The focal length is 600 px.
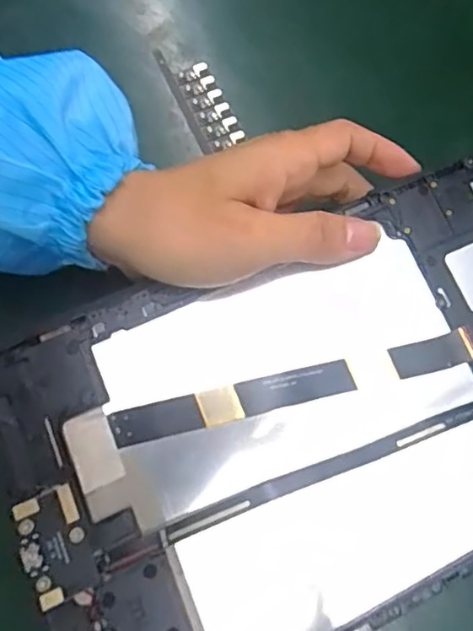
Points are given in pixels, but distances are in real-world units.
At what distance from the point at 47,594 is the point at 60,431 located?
0.175ft

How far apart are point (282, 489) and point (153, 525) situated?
0.158 feet

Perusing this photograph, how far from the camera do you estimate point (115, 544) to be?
23.8 centimetres

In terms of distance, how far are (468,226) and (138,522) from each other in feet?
0.586

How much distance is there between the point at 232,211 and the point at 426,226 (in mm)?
89

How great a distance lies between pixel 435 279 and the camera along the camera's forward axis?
25.3cm

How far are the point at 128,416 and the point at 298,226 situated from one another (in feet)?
0.321

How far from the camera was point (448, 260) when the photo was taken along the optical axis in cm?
25.5

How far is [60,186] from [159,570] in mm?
144

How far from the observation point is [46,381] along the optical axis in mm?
249

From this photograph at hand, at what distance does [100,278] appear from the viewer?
286 millimetres

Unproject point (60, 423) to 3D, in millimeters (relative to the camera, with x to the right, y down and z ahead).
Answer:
(-65, 38, 247)

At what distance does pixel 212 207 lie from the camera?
228 mm

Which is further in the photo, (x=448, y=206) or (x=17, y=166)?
(x=448, y=206)

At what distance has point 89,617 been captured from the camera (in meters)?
0.236

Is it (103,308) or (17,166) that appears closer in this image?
(17,166)

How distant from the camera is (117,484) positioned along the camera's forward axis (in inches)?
9.59

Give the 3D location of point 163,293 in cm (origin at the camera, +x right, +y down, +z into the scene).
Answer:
(-2.9, -1.1, 25.3)

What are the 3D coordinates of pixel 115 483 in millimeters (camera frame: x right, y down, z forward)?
(-43, 60, 244)

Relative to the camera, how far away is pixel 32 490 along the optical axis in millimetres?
244
